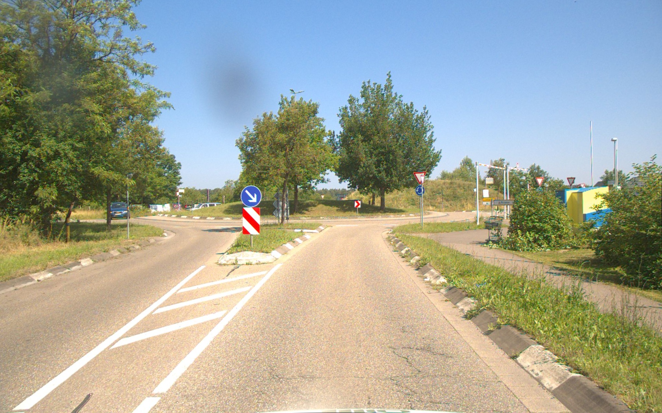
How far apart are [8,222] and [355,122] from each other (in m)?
35.7

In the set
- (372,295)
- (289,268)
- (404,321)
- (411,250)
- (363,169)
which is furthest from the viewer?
(363,169)

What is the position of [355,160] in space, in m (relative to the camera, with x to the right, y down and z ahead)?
(1.66, -3.58, 49.02)

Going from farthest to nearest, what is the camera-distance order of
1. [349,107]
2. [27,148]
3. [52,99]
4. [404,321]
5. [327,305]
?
[349,107] > [52,99] > [27,148] > [327,305] > [404,321]

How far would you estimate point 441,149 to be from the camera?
1951 inches

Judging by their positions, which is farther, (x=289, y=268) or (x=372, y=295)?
(x=289, y=268)

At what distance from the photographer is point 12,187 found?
74.5 ft

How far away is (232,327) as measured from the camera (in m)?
6.87

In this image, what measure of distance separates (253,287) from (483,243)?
15.4m

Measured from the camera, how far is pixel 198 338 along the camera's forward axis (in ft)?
20.6

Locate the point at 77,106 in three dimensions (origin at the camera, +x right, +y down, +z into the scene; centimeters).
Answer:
(-1069, -381, 2298)

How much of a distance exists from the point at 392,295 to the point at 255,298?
7.54 ft

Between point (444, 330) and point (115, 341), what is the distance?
3849mm

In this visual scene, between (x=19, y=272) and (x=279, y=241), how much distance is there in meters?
8.02

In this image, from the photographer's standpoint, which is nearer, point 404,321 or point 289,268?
point 404,321

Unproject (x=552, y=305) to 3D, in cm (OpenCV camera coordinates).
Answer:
(265, 120, 683)

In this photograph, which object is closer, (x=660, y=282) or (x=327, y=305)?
(x=327, y=305)

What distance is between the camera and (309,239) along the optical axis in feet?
79.7

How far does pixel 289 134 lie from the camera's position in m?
29.5

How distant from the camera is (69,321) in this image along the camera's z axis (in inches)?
294

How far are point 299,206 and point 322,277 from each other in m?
36.8

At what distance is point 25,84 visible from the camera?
20.7 m

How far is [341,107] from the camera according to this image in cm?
5006
